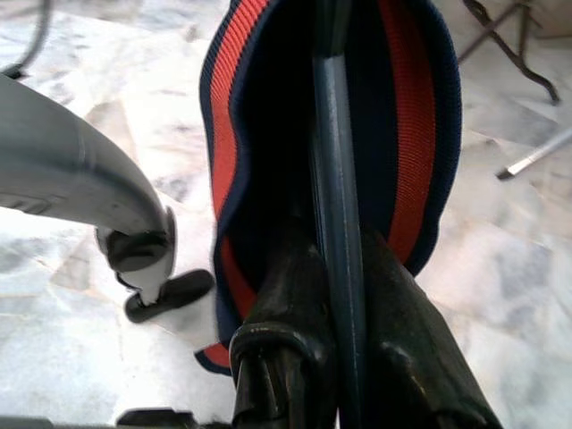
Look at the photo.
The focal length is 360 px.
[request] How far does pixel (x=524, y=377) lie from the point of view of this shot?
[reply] Around 74.1 cm
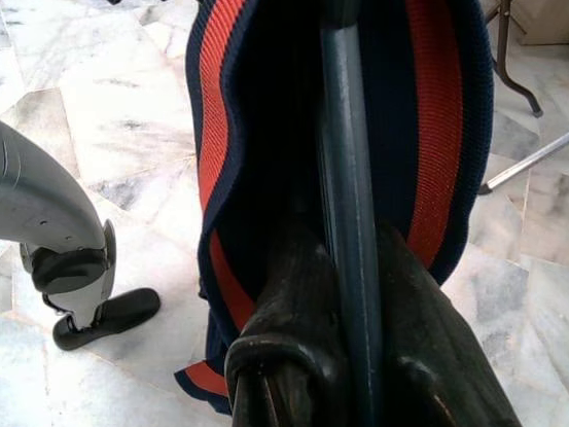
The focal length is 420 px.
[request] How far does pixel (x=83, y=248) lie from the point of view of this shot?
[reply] Around 44.3 cm
